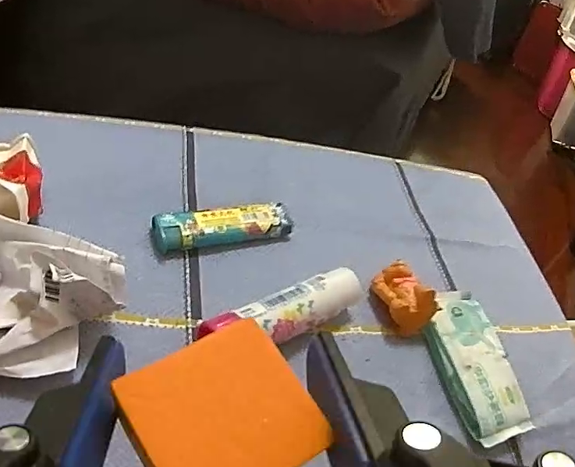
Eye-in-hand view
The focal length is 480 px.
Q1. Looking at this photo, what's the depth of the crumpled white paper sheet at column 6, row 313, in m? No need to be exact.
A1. 0.17 meters

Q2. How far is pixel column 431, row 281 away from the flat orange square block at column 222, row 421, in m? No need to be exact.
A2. 0.23 meters

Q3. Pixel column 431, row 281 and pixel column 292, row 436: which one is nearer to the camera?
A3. pixel column 292, row 436

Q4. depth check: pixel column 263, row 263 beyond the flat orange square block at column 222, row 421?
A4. yes

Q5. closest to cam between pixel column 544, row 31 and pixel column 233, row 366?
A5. pixel column 233, row 366

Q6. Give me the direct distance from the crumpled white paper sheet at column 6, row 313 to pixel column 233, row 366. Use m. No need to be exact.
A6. 0.12 meters

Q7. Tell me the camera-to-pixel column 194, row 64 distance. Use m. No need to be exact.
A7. 0.58 meters

